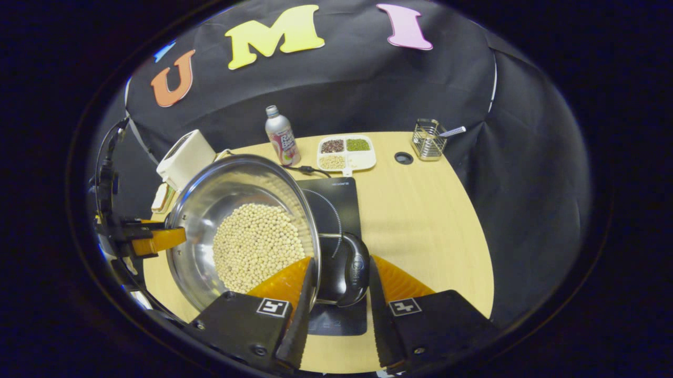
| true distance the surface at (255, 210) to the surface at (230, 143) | 24.5 inches |
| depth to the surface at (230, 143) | 25.1 inches |
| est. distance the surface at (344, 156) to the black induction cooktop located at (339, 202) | 7.2 inches |
